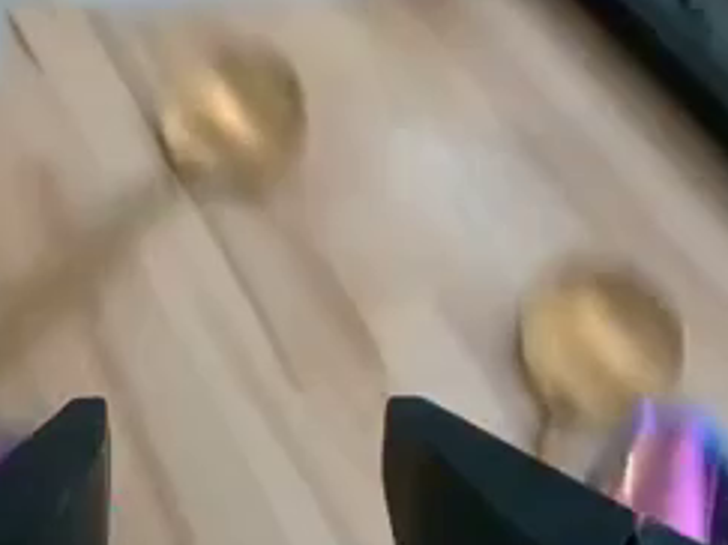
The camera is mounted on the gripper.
Operator: camera to the surface at <79, 507> distance pls
A rough figure will do. Reply in plain English.
Robot: The depth is 8 centimetres.
Operator: Report the depth value at the surface at <642, 477>. A rough figure will do. Reply in plain English.
Robot: About 22 centimetres.
Operator: How far is the surface at <346, 196> from me, looking through this camera? A rough figure will do. Reply in plain English.
Robot: About 27 centimetres from the camera.
Operator: How far does the surface at <540, 259> lie from the point of view of this shot? A rough figure will do. Reply in plain English.
Robot: 29 centimetres, roughly.
Operator: What's the depth of the surface at <417, 324> in this frame? A rough figure will do. Reply in plain English.
Robot: Approximately 25 centimetres.
Operator: Report the point-to-point distance between the surface at <540, 259> and the surface at <690, 253>. A rough figure will do. Reply in plain English.
Robot: I get 5 centimetres.
Operator: How much distance separates the camera from the surface at <690, 253>? A rough figure will do. Reply in plain English.
Robot: About 31 centimetres.
